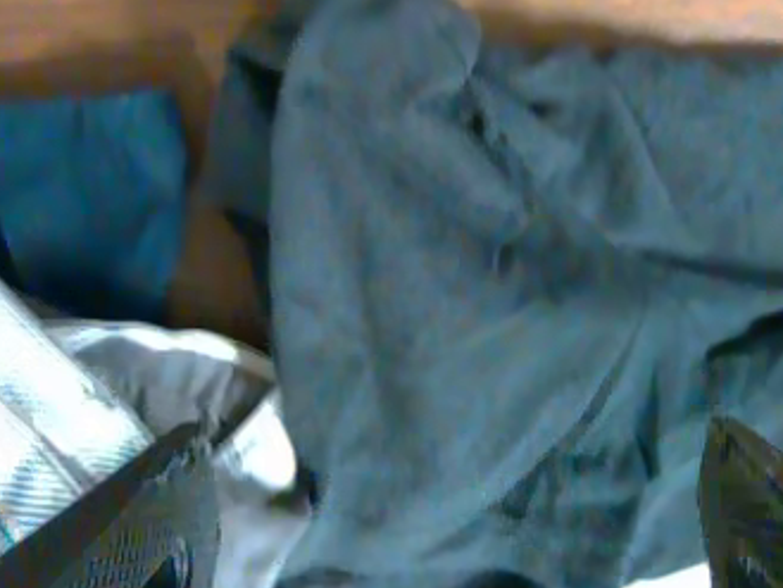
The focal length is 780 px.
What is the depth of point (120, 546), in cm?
7.0
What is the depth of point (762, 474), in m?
0.077
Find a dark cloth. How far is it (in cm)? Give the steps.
Location: (51, 174)
Edges: (20, 104), (37, 296)
Size in pixels = sqrt((37 - 20)^2 + (296 - 104)^2) = 193 px
Actual size ≈ 5.9 cm
Distance = focal length * actual size / size in pixels = 780 * 5.9 / 193 = 23.8 cm
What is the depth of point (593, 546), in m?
0.311
